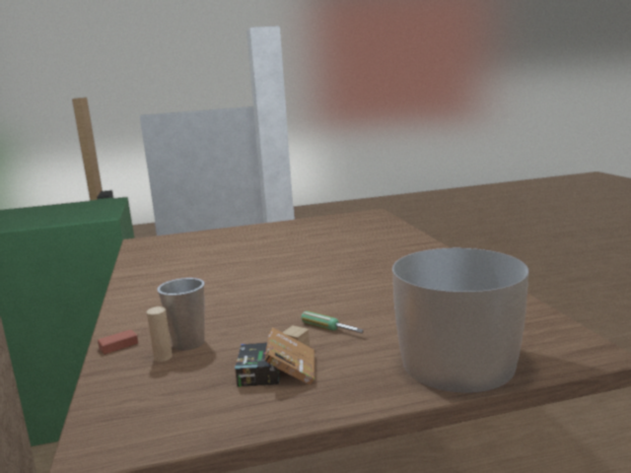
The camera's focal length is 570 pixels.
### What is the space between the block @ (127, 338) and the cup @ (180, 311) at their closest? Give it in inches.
2.2 inches.

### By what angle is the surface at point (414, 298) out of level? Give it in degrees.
89 deg.

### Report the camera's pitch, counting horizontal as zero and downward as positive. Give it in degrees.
16 deg.

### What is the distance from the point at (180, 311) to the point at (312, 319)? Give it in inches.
8.4 inches.

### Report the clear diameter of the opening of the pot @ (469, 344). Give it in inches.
6.8 inches.

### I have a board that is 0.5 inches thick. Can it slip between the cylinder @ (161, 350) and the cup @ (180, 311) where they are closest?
No.

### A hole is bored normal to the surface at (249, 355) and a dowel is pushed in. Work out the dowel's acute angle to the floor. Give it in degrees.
90 deg.

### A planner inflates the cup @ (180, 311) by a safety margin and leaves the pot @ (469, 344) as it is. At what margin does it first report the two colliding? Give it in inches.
11.8 inches.

